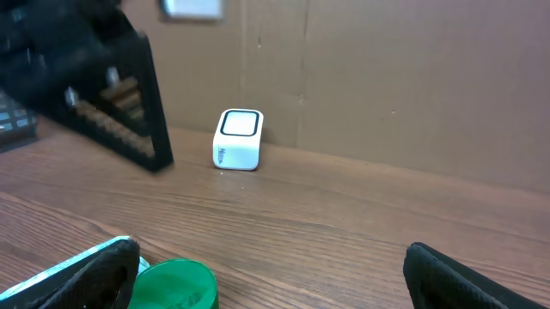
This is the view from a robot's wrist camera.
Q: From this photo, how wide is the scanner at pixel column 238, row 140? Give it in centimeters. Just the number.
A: 9.1
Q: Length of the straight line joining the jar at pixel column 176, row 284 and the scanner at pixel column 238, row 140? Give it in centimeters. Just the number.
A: 34.5
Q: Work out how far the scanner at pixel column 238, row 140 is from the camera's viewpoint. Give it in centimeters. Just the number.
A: 52.7
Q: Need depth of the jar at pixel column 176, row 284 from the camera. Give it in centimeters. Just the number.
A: 20.5
